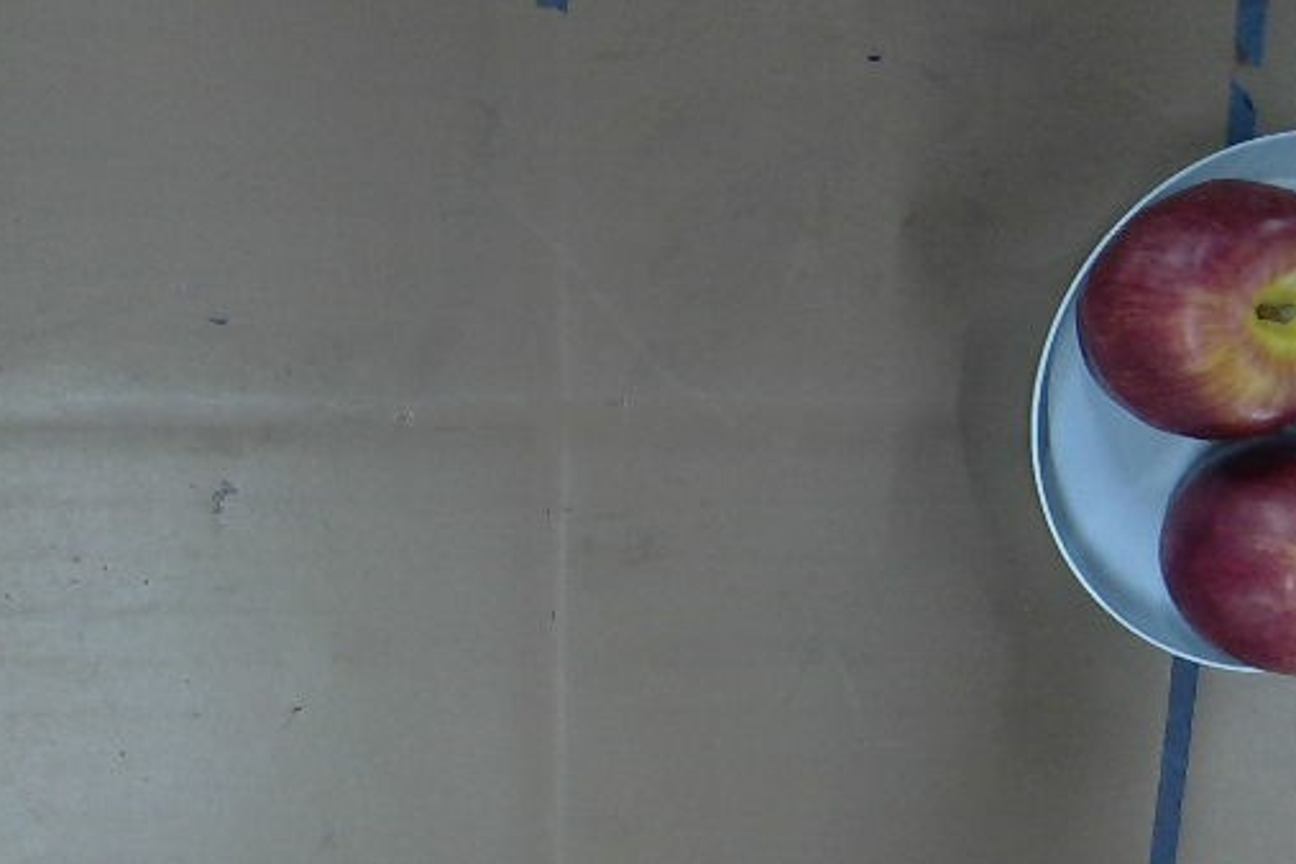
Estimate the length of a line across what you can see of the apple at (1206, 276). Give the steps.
Real span ≈ 7.6 cm
Edge pixels: (1206, 182), (1206, 435)
Span in pixels = 435 − 182 = 253 px
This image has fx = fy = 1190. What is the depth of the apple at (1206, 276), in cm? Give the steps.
Distance = focal length × real span ÷ span in pixels = 1190 × 7.6 ÷ 253 = 35.7 cm
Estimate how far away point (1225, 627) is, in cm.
38.4
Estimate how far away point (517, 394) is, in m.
0.414
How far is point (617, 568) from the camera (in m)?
0.426
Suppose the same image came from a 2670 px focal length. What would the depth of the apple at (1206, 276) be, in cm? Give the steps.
Distance = focal length × real span ÷ span in pixels = 2670 × 7.6 ÷ 253 = 80.2 cm
